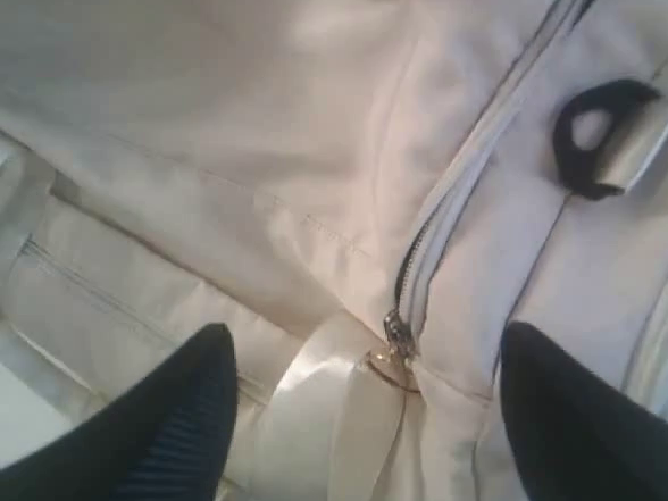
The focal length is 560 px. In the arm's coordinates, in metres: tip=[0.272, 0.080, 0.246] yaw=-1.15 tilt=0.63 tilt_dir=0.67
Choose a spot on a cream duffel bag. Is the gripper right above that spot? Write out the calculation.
Cream duffel bag: pixel (311, 160)
Going straight down, the gripper lands at: (400, 371)
Gap right in the image ≈ -0.054 m
Gap up in the image ≈ 0.107 m
Image right, in the arm's axes = (cos(yaw), sin(yaw)) = (cos(-1.15), sin(-1.15)) = (0.408, -0.913)
Image up, in the arm's axes = (-sin(yaw), cos(yaw)) = (0.913, 0.408)
Move = gap right × image right + gap up × image up = -0.054 × (0.408, -0.913) + 0.107 × (0.913, 0.408) = (0.076, 0.093) m
Target = tip + move = (0.272, 0.080) + (0.076, 0.093) = (0.348, 0.173) m
Distance to move = √(0.076² + 0.093²) = 0.120 m
Lined up (within 0.02 m)? 0.120 ≥ 0.02, so no
